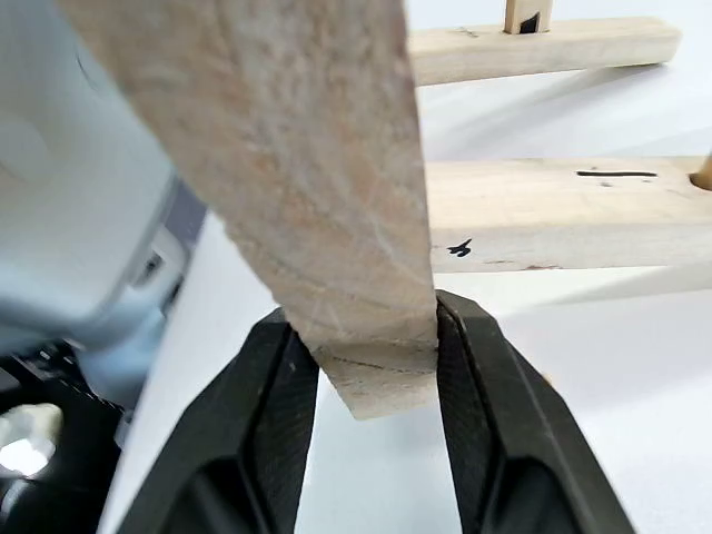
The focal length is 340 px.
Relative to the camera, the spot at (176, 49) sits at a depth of 5.3 cm.
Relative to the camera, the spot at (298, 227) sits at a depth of 5.9 cm.
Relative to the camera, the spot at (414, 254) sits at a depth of 6.3 cm.
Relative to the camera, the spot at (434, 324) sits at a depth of 7.6 cm.
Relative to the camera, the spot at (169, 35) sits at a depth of 5.1 cm.
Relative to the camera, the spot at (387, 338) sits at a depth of 7.6 cm.
